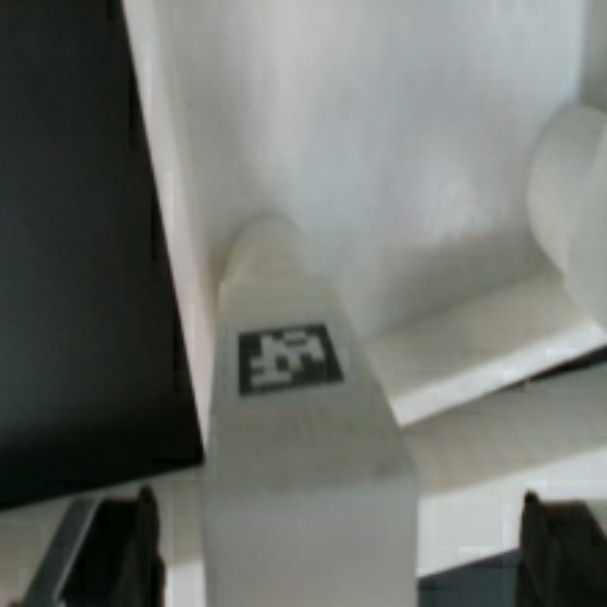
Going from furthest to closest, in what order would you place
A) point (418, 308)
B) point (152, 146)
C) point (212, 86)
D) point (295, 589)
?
point (418, 308), point (212, 86), point (152, 146), point (295, 589)

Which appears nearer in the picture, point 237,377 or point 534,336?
point 237,377

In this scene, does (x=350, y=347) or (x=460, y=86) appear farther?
(x=460, y=86)

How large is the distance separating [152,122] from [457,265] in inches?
4.44

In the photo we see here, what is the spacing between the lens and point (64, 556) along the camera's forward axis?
0.231 feet

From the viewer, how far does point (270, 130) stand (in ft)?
0.467

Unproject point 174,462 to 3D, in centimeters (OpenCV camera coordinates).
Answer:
(-5.0, 3.5, 16.8)

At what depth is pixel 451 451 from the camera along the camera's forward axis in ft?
0.550

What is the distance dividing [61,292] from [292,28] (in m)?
0.091

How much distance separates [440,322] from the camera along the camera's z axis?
6.52 inches

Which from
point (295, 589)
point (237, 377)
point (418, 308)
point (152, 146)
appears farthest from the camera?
point (418, 308)

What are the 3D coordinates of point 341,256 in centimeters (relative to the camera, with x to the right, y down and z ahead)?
(1.4, -1.0, 15.7)

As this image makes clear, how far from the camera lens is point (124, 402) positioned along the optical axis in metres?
0.159

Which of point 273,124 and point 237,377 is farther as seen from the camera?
point 273,124

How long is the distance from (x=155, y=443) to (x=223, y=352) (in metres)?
0.089

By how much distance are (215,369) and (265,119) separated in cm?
7.1

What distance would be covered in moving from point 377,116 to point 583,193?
0.229ft

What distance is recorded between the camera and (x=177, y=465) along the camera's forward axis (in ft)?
0.554

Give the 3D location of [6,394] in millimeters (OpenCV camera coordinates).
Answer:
(-103, 18, 152)

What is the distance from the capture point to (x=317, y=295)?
11.0cm

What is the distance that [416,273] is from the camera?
0.163 metres

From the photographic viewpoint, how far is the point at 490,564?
0.207m

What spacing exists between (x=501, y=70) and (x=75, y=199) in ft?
0.473
